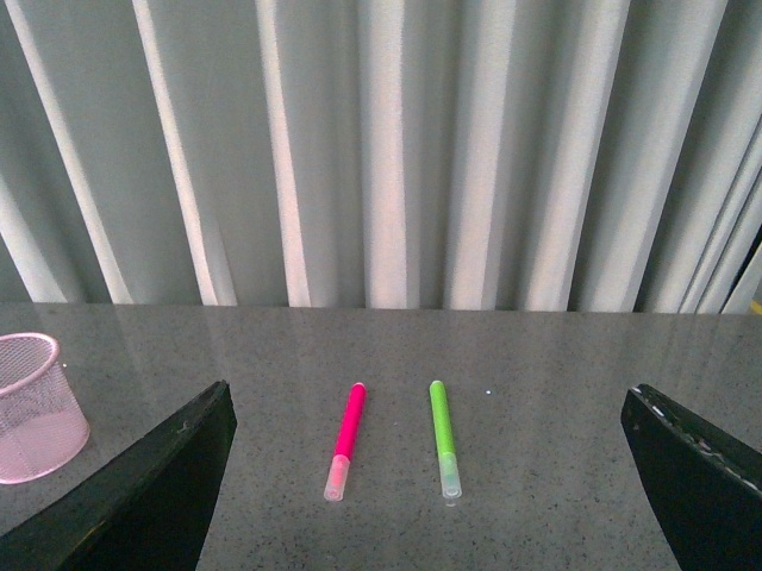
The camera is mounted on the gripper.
1. Is the gap between the fingertips and the pink cup located at x=43, y=425 smaller than 11 inches? Yes or no?
No.
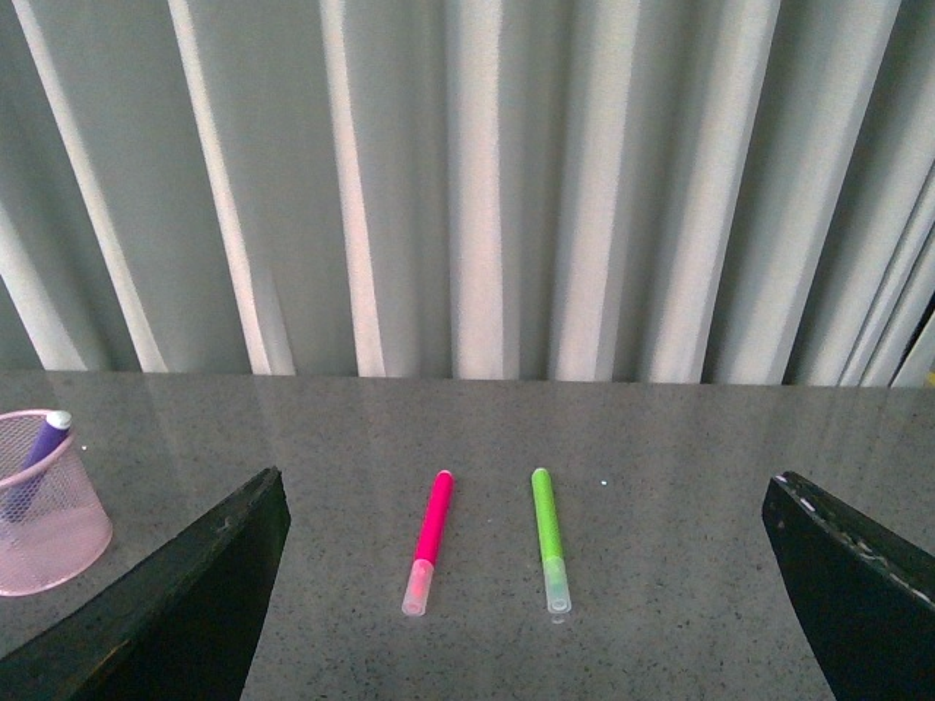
2. Is the gap between the fingertips and the purple pen located at x=53, y=431 smaller than 40 inches? Yes or no?
Yes.
